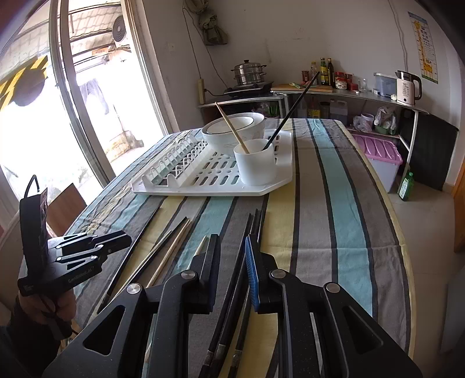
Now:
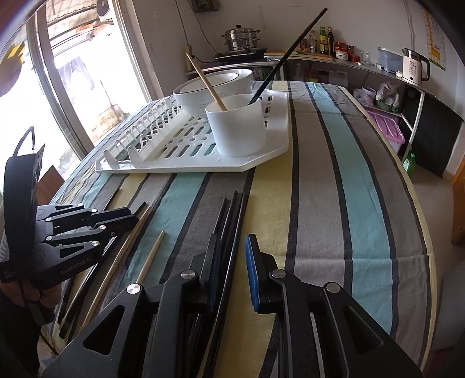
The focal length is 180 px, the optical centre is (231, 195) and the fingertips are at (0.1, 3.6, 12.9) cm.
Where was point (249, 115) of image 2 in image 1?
[264, 155]
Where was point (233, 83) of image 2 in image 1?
[251, 128]
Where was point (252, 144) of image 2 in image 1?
[267, 176]
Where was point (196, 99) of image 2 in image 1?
[222, 140]
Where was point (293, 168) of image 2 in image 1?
[296, 192]
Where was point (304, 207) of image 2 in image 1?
[303, 218]
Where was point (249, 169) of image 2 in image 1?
[265, 194]
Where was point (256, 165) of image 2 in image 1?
[270, 191]
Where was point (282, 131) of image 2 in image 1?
[287, 165]
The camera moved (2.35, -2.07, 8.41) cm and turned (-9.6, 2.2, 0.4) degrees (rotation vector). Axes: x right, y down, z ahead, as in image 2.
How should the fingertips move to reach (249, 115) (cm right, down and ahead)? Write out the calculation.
Same point in image 1: (264, 155)
Lens distortion: small
With the camera's turn undone = (264, 155) rotated by (9.6, -2.2, -0.4) degrees = (258, 122)
Parallax in x = 258 - 249 = 9 px, too small to triangulate
Depth by eye: about 17.7 cm
Right of the camera: about 1.9 cm
Down from the camera: about -8.5 cm
Offset = (right, down, depth) - fingertips = (1.9, -8.5, 17.7) - (0.1, 3.6, 12.9) = (1.8, -12.1, 4.8) cm
If I closed now, would that point be between the fingertips? no
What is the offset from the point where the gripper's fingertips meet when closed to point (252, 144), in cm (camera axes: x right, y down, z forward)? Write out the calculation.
Same point in image 1: (267, 176)
Lens distortion: small
With the camera's turn undone = (267, 176) rotated by (9.6, -2.2, -0.4) degrees = (261, 145)
Parallax in x = 261 - 252 = 9 px, too small to triangulate
Depth by eye: about 20.2 cm
Right of the camera: about 2.5 cm
Down from the camera: about -5.9 cm
Offset = (right, down, depth) - fingertips = (2.5, -5.9, 20.2) - (0.1, 3.6, 12.9) = (2.4, -9.5, 7.3) cm
If I closed now, would that point be between the fingertips? no
